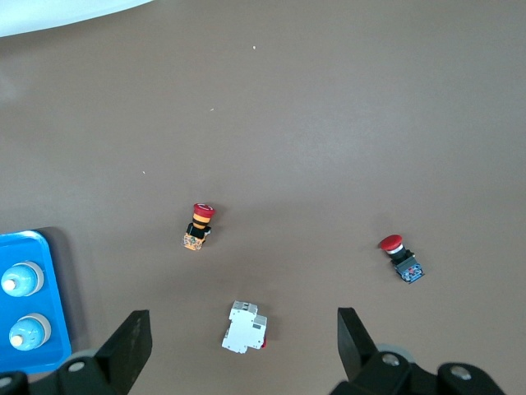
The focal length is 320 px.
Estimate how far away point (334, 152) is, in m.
0.548
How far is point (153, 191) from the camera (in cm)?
57.4
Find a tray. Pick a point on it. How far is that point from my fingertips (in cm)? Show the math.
Where the fingertips would meet: pixel (244, 314), depth ≈ 16.4 cm
Tray: pixel (55, 296), depth ≈ 56.7 cm
Forward = object depth - fingertip depth = 56.7 - 16.4 = 40.3 cm
Right of the fingertips ≈ -36.7 cm
Down from the fingertips ≈ 11.6 cm
Distance = sqrt(forward^2 + right^2 + down^2) = sqrt(40.3^2 + (-36.7)^2 + 11.6^2) = 55.7 cm
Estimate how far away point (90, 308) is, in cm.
59.9
